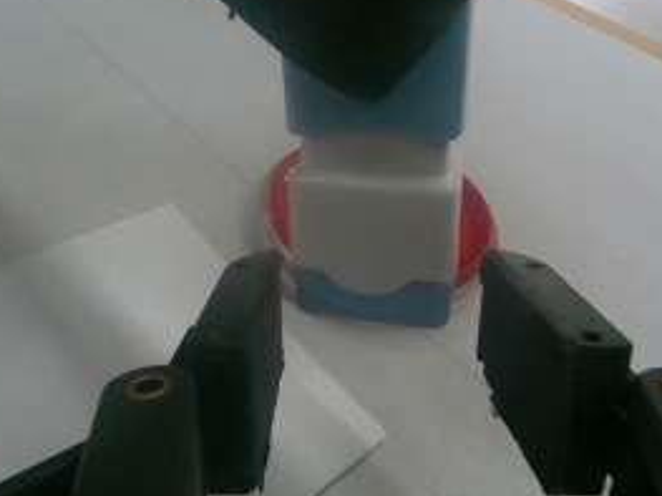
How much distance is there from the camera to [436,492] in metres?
0.131

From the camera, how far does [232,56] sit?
263mm

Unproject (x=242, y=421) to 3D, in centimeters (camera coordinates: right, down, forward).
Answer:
(-1.2, 2.4, 7.4)

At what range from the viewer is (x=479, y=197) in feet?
0.622

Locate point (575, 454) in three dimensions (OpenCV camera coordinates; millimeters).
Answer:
(33, 28, 73)

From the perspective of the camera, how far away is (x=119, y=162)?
0.197 meters

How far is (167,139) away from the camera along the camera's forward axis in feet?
0.689

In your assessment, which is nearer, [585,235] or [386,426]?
[386,426]

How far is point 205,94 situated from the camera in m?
0.236

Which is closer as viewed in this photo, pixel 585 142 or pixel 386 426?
pixel 386 426

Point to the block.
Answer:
(378,215)

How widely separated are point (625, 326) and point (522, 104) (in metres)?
0.138

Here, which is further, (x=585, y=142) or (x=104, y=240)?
(x=585, y=142)

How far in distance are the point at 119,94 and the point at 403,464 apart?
0.181 m

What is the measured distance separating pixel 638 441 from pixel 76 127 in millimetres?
206

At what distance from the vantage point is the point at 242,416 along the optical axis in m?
0.074

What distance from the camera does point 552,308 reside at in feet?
0.258

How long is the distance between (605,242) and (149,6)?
246 millimetres

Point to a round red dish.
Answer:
(476,220)
